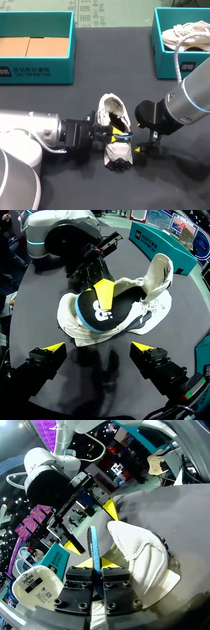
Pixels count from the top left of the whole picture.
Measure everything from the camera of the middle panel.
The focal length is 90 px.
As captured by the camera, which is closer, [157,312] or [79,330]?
[79,330]

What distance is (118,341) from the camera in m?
0.208

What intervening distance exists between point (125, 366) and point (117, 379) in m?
0.035

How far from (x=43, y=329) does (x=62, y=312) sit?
144 millimetres

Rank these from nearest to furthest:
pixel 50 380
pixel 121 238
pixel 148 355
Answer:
pixel 148 355 → pixel 121 238 → pixel 50 380

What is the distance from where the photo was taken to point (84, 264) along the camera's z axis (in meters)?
0.137

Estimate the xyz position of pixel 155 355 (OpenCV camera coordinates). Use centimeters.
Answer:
(4.4, 3.5, 6.6)

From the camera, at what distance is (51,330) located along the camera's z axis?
0.663ft

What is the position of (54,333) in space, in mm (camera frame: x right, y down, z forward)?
(-123, 47, 200)

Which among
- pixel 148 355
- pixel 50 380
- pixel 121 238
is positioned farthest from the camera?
pixel 50 380

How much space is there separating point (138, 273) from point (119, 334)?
0.787 feet

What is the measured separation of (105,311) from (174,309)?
0.285 metres

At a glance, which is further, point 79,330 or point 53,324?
point 53,324

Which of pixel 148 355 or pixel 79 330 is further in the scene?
pixel 79 330

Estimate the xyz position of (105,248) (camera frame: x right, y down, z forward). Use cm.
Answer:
(0.4, -10.6, 12.2)

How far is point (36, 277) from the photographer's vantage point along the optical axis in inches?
10.46

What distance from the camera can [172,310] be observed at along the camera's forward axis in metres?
0.257

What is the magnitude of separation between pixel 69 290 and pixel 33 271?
0.236 metres

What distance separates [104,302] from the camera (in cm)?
11.4

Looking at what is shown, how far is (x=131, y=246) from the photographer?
39.7 centimetres

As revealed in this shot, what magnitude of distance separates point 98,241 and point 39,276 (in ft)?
0.943

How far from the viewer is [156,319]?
0.196 metres

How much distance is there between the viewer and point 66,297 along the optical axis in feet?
0.375
